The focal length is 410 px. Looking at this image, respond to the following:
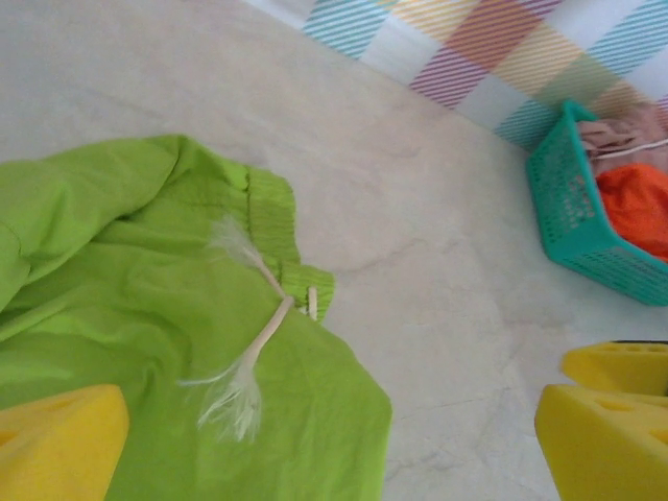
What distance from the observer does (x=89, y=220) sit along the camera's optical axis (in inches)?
9.65

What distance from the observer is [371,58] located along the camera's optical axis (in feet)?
1.857

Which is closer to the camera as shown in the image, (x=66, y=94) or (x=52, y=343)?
(x=52, y=343)

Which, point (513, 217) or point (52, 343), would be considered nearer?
point (52, 343)

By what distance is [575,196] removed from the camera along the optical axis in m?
0.551

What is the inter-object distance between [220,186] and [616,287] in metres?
0.626

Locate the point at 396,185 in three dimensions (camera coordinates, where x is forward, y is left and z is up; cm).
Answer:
(49.3, -8.2, 8.0)

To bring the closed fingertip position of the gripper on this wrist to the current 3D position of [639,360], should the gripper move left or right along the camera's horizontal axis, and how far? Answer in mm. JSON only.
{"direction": "right", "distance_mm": 187}

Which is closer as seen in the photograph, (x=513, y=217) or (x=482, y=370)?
(x=482, y=370)

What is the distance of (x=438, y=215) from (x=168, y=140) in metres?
0.325

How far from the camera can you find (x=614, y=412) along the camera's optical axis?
0.246 feet

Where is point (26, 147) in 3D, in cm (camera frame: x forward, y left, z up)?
(30.0, 22.3, 7.7)

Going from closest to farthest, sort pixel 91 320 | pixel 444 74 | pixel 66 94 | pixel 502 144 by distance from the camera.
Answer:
pixel 91 320
pixel 66 94
pixel 444 74
pixel 502 144

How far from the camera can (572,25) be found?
523 mm

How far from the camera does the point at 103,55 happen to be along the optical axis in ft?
1.206

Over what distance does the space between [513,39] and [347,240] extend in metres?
0.374

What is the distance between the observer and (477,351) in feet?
1.442

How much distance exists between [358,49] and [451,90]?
0.156m

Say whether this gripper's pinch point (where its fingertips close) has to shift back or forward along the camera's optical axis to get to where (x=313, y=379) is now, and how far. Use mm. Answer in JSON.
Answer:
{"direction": "forward", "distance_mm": 117}

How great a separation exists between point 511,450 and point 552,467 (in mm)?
374

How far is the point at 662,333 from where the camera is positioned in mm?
668

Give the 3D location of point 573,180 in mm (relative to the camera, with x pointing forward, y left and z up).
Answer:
(560, -338, 99)

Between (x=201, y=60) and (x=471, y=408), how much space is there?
1.469 feet

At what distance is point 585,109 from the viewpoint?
62.3cm

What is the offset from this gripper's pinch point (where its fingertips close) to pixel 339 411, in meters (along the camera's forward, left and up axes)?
(0.112, -0.005, -0.045)

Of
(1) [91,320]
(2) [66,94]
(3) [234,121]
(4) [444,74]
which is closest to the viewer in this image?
(1) [91,320]

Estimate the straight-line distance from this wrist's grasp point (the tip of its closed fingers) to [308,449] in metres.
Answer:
0.121
